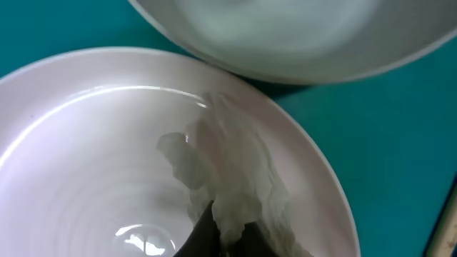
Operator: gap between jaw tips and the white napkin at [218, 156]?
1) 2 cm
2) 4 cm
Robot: 1)
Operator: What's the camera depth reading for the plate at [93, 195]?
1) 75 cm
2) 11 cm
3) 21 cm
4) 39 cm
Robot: 2)
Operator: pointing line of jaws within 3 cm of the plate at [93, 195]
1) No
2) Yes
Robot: 1)
